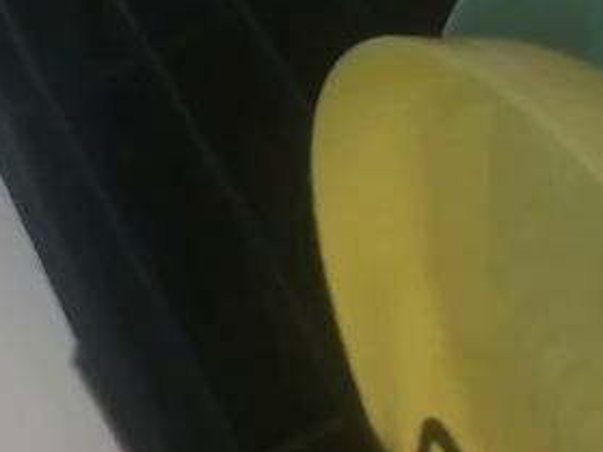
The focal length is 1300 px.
- camera to the point at (124, 316) distance pls
Answer in centimetres. A rough figure will do.
- around 35 cm
- Distance of the point at (124, 316) relative to the point at (61, 301), in centimetres? A rough figure will do.
- around 3 cm
- What's the depth to the point at (61, 301), in centimetres? A rough figure will do.
- around 37 cm
- Looking at this photo, what's the depth of the point at (163, 288), in centimetres? A rough figure will do.
- around 35 cm
- How far away does the point at (219, 96) sit from the point where this was shot, in centimetres? A rough figure will do.
- around 38 cm
- Compute the depth of the point at (91, 178) in camera coordinates. Answer in centimetres. A rough figure will do.
- around 37 cm
- The point at (219, 96) is how far from the point at (295, 416), in centimetres? A rough figure will do.
- around 10 cm
- Given the point at (295, 416) and the point at (46, 124), return the one farther from the camera.
- the point at (46, 124)
